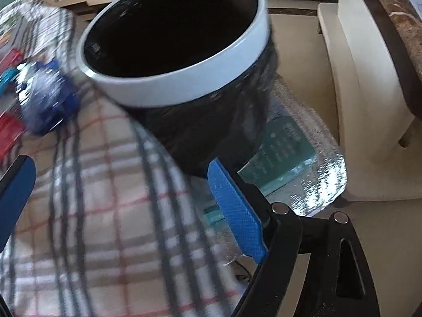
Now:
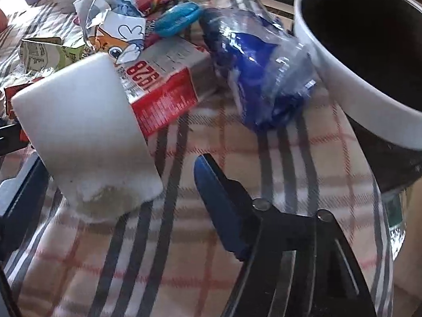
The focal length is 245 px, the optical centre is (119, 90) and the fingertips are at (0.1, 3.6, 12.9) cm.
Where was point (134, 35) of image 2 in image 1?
out of view
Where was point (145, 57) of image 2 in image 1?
out of view
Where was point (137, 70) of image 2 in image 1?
out of view
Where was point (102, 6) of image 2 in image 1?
out of view
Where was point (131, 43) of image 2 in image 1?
out of view
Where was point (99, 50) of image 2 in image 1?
out of view
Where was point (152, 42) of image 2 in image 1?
out of view
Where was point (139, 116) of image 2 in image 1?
out of view
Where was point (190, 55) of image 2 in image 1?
[10, 102]
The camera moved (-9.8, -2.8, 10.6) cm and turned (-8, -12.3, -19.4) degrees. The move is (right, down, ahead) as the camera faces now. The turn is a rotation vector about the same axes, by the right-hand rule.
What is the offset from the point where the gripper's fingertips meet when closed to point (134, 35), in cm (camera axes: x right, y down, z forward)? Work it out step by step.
Same point in image 1: out of view, so can't triangulate
Estimated depth ≈ 14.6 cm
Right of the camera = (x - centre x) * depth / focal length = (134 - 119) * 14.6 / 245 = 0.9 cm
Down from the camera = (y - centre y) * depth / focal length = (35 - 90) * 14.6 / 245 = -3.3 cm
From the fingertips = (right, down, depth) - fingertips = (0.9, -3.3, 14.6) - (0.1, 3.6, 12.9) = (0.8, -6.9, 1.7) cm
If I closed now, would that point be between the fingertips? no
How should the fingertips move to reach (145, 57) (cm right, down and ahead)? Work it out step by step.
Same point in image 1: out of view, so can't triangulate
Estimated depth ≈ 16.2 cm
Right of the camera = (x - centre x) * depth / focal length = (145 - 119) * 16.2 / 245 = 1.7 cm
Down from the camera = (y - centre y) * depth / focal length = (57 - 90) * 16.2 / 245 = -2.2 cm
From the fingertips = (right, down, depth) - fingertips = (1.7, -2.2, 16.2) - (0.1, 3.6, 12.9) = (1.6, -5.8, 3.3) cm
If I closed now, would that point be between the fingertips? no
